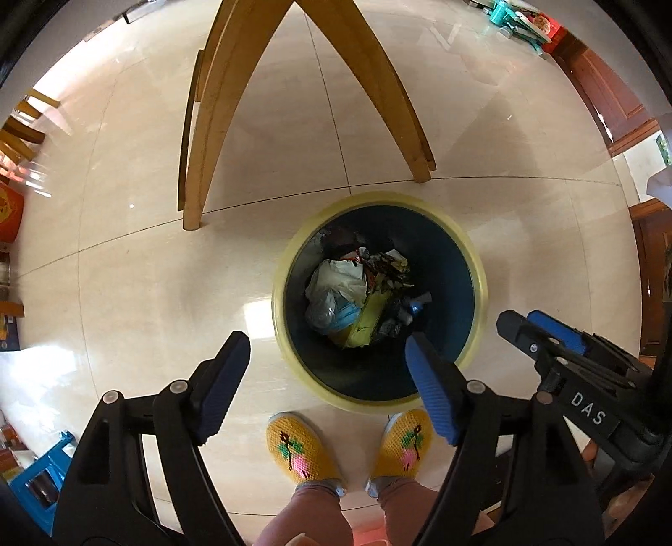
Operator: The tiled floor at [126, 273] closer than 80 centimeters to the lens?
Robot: Yep
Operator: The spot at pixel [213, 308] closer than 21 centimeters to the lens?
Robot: Nope
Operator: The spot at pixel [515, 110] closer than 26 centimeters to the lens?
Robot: Nope
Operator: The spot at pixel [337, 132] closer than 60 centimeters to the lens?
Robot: Yep
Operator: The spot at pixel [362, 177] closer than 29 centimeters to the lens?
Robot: Nope
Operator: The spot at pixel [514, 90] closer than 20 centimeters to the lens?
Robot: Nope
